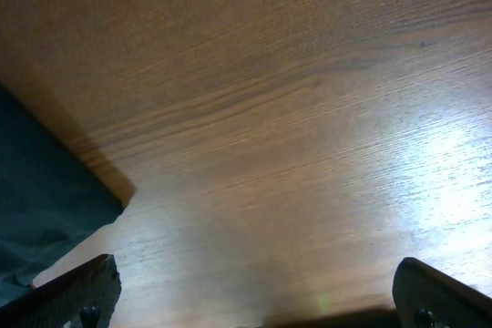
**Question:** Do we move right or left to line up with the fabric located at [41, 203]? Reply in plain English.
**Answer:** Looks like left.

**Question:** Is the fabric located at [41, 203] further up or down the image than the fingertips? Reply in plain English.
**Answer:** In the image, the fabric located at [41, 203] appears further up.

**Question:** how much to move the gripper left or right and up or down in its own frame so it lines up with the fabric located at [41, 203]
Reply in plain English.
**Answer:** It's 23.4 cm to the left and 10.0 cm down.

